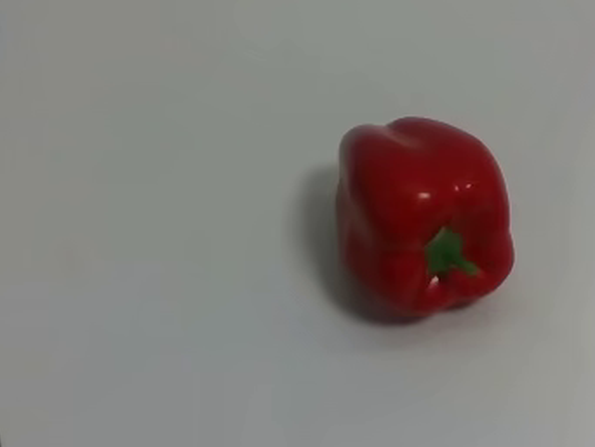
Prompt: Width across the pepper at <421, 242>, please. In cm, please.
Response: 7.3 cm

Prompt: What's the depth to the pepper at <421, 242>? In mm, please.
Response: 429 mm

